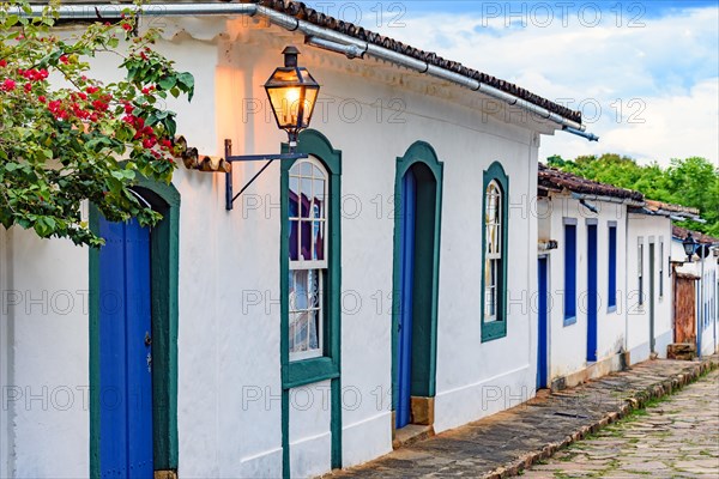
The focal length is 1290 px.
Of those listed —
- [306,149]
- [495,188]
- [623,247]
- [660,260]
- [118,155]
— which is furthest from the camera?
[660,260]

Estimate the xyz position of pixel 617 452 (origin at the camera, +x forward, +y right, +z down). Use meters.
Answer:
(13.23, 2.65, 2.19)

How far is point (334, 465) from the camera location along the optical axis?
1086cm

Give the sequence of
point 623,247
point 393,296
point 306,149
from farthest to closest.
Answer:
point 623,247 > point 393,296 > point 306,149

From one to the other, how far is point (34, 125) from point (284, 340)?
347 cm

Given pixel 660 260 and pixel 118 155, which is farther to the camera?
pixel 660 260

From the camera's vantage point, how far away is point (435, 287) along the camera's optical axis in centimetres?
1319

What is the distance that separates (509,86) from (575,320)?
7.21m

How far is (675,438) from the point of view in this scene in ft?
47.7

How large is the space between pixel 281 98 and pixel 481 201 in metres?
6.03

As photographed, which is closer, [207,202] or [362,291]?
[207,202]

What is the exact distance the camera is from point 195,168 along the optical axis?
8719 mm

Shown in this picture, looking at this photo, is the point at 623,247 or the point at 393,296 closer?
the point at 393,296

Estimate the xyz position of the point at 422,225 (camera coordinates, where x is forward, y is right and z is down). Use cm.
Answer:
(1311, 64, -14)

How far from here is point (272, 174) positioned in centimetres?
977

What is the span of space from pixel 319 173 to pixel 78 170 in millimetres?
3556

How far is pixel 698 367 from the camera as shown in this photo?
79.6ft

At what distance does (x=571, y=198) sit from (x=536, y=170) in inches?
87.9

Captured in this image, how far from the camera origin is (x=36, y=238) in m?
7.82

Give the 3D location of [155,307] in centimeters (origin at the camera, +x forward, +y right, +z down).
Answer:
(877, -139, 46)

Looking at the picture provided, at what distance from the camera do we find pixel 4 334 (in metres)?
7.71

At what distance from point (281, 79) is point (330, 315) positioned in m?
2.49

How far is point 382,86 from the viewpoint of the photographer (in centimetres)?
1165
